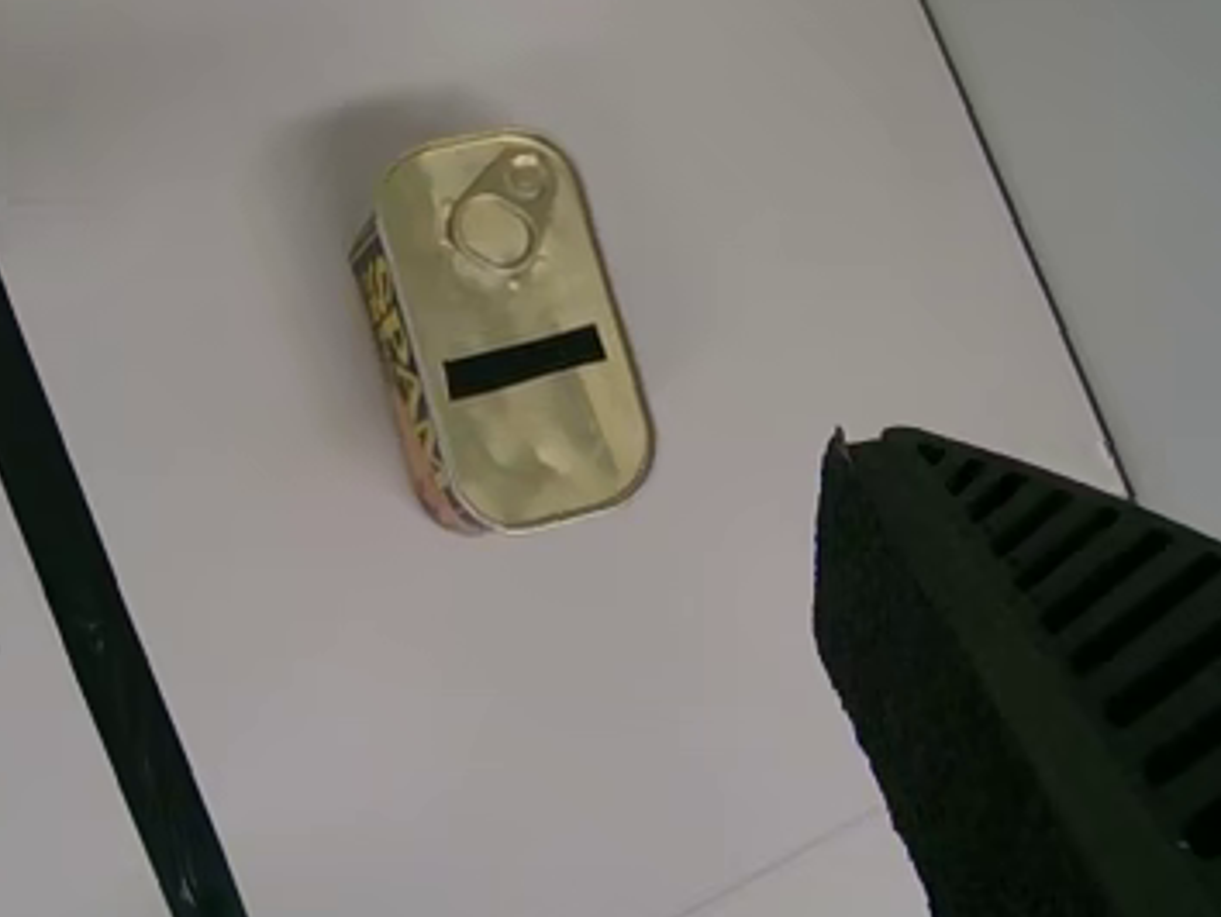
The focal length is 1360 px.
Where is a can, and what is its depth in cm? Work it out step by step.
Position in the image: (505, 353)
Endpoints: (445, 139), (551, 521)
Span in the image = √((551 - 445)² + (521 - 139)²) = 396 px
Actual span ≈ 10.0 cm
Distance = focal length × actual span / span in the image = 1360 × 10.0 / 396 = 34.3 cm
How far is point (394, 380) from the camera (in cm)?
36.2
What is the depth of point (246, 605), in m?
0.361
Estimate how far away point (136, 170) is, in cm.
37.3
